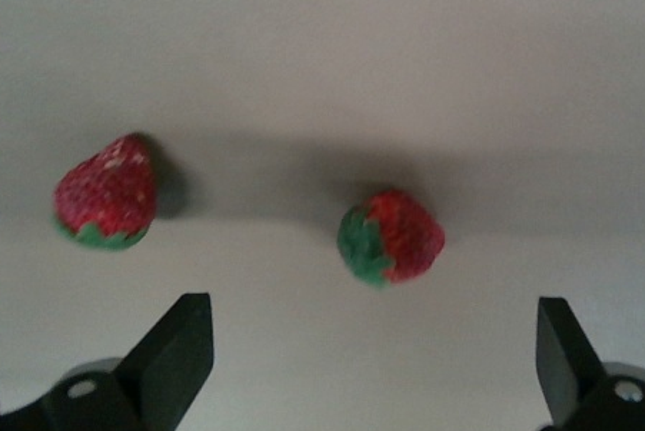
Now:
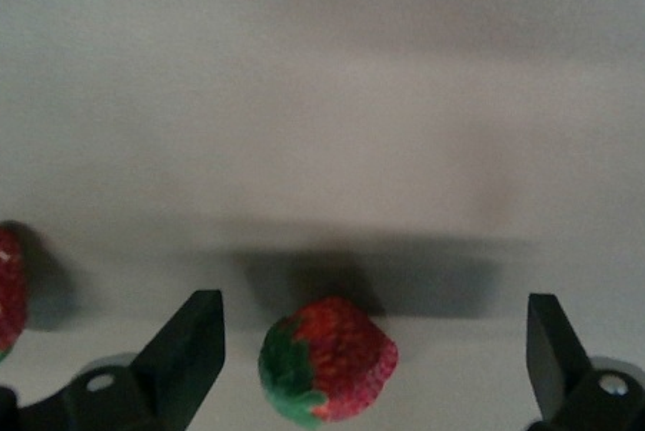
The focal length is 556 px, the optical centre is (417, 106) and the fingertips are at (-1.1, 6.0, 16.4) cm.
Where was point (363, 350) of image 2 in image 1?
[420, 229]
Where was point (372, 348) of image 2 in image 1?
[426, 229]
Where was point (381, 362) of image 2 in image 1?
[433, 240]
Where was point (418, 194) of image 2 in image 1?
[461, 106]
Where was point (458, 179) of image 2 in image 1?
[494, 94]
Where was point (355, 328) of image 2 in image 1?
[413, 213]
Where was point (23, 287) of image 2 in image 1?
[153, 182]
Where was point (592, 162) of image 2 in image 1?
[606, 79]
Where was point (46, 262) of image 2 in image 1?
[168, 164]
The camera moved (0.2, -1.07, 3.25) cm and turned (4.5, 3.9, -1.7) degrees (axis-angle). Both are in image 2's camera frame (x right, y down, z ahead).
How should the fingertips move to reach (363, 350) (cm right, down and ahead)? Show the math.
Same point in image 1: (420, 229)
Lens distortion: small
Corrected for the turn = (420, 229) rotated by (-4.5, -3.9, 1.7) degrees = (377, 276)
Disparity in y = 276 − 350 = -74 px
Pixels from centre = 276 − 106 = 170 px
Depth = (focal length × move down − pixels from centre × move ahead) ÷ disparity = (556 × (-1.07) − 170 × 3.25) ÷ (-74) = (-594.92 − 552.5) ÷ (-74) = -1147.42 ÷ (-74) = 15.5 cm
Right of the camera = (x − centre x) × depth ÷ focal length = (363 − 417) × 15.5 ÷ 556 = -1.5 cm
Down from the camera = (y − centre y) × depth ÷ focal length = (350 − 106) × 15.5 ÷ 556 = 6.8 cm
Offset = (right, down, depth) − fingertips = (-1.5, 6.8, 15.5) − (-1.1, 6.0, 16.4) = (-0.4, 0.8, -0.9) cm
Is that point where the fingertips would close? yes
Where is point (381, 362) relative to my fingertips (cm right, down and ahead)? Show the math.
Same point in image 1: (433, 240)
Lens distortion: small
Corrected for the turn = (433, 240) rotated by (-4.5, -3.9, 1.7) degrees = (390, 287)
Disparity in y = 287 − 362 = -75 px
Pixels from centre = 287 − 106 = 181 px
Depth = (focal length × move down − pixels from centre × move ahead) ÷ disparity = (556 × (-1.07) − 181 × 3.25) ÷ (-75) = (-594.92 − 588.25) ÷ (-75) = -1183.17 ÷ (-75) = 15.8 cm
Right of the camera = (x − centre x) × depth ÷ focal length = (381 − 417) × 15.8 ÷ 556 = -1.0 cm
Down from the camera = (y − centre y) × depth ÷ focal length = (362 − 106) × 15.8 ÷ 556 = 7.3 cm
Offset = (right, down, depth) − fingertips = (-1.0, 7.3, 15.8) − (-1.1, 6.0, 16.4) = (0.1, 1.3, -0.6) cm
Is that point where the fingertips would close? maybe
